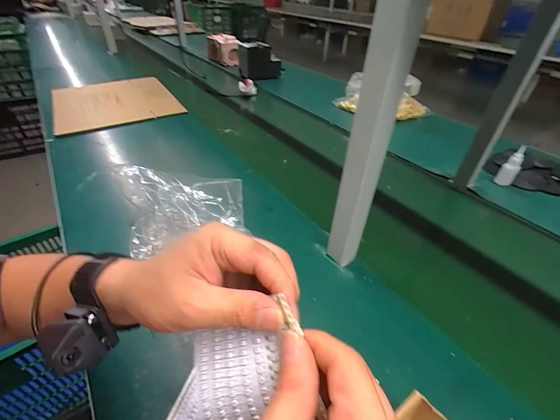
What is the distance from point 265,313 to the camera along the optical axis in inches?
6.74

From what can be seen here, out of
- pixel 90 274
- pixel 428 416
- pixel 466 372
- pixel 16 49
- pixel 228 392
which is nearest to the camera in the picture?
pixel 228 392

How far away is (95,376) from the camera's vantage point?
370 mm

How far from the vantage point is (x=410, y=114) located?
1043 mm

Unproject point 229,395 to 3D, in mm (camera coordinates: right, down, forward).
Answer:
(-33, 120, 186)

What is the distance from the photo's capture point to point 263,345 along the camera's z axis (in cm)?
18.2

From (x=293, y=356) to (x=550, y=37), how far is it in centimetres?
71.2

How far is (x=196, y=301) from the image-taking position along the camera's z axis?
17.6cm

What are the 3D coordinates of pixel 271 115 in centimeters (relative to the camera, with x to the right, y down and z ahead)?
(-3.5, -39.8, 121.4)

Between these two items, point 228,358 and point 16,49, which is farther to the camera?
point 16,49

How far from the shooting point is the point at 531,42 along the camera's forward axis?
0.53 m

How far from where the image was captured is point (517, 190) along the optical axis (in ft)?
2.35

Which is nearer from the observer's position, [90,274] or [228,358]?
[228,358]

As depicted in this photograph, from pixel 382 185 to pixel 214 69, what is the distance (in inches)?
51.97

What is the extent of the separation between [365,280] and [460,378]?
0.18 meters

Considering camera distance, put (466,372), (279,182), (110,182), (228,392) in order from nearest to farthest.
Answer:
(228,392)
(466,372)
(110,182)
(279,182)

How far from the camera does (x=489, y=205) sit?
704mm

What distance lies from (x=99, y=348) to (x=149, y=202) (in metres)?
0.39

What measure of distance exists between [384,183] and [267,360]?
0.64 metres

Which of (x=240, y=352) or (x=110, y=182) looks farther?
(x=110, y=182)

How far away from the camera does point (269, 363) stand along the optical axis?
0.581ft

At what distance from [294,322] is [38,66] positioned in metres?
2.41

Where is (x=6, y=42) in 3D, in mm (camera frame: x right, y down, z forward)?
(-1704, -1047, 1793)
